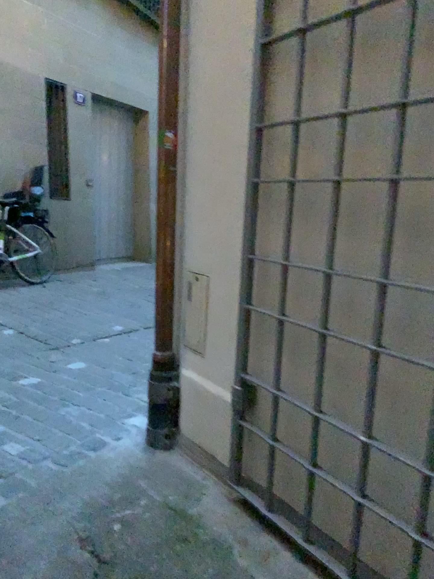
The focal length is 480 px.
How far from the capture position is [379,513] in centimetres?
116

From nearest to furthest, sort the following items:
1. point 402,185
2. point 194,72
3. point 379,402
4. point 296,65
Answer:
point 402,185
point 379,402
point 296,65
point 194,72

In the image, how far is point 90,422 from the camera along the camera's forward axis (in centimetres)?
207

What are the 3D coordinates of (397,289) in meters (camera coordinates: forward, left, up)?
(1.09, -0.41, -0.01)

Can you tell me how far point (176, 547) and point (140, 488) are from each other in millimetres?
306

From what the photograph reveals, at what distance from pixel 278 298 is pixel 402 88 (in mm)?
618

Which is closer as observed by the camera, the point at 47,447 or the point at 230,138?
the point at 230,138

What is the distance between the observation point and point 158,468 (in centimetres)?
174

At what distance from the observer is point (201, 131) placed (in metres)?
1.71

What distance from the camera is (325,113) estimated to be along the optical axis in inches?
48.1

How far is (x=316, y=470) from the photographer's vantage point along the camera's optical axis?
4.20 ft

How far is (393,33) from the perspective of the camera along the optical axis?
105cm

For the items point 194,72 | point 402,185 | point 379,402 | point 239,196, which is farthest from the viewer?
point 194,72

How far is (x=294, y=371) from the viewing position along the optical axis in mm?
1380

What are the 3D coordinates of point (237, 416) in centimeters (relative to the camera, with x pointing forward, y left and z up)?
(161, -7, -44)

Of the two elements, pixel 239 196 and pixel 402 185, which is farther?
pixel 239 196

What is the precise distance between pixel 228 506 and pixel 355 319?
31.0 inches

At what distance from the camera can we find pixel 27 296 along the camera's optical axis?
4758 mm

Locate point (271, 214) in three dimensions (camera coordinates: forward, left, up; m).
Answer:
(1.38, -0.16, 0.20)

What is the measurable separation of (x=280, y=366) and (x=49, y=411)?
125 cm

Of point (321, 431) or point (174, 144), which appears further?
point (174, 144)

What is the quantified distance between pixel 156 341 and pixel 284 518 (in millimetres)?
761

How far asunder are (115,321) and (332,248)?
3116mm
